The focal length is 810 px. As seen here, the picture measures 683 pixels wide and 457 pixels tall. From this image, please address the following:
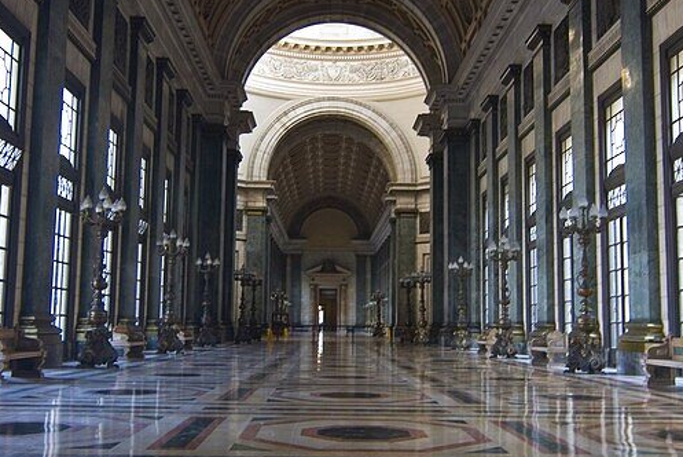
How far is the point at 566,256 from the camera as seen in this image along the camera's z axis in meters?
18.6

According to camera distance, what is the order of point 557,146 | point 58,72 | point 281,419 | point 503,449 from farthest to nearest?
point 557,146, point 58,72, point 281,419, point 503,449

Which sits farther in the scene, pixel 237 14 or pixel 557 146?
pixel 237 14

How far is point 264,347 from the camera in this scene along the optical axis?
27611 mm

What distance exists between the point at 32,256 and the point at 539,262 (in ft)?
40.5

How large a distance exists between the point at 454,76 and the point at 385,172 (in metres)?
23.5

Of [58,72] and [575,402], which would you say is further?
[58,72]

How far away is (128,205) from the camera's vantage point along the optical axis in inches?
744

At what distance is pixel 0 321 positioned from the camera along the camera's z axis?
1241 centimetres

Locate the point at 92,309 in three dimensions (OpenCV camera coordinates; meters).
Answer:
(-4.82, 1.55, 15.83)

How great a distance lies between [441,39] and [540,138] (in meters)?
9.97

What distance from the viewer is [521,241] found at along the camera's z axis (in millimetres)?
22277

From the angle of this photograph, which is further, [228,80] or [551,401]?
[228,80]

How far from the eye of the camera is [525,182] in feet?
74.0

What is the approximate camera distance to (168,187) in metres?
25.2

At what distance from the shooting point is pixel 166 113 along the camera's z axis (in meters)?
24.3

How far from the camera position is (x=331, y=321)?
230 feet

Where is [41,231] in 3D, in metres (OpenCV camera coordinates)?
(-4.87, 0.05, 13.26)

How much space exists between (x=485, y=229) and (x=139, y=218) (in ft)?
41.0

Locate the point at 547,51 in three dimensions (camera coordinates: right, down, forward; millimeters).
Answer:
(5296, -4540, 20623)

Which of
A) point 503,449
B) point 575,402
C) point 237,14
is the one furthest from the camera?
point 237,14

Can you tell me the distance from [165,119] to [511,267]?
1098 cm

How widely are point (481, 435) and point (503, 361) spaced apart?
13104mm
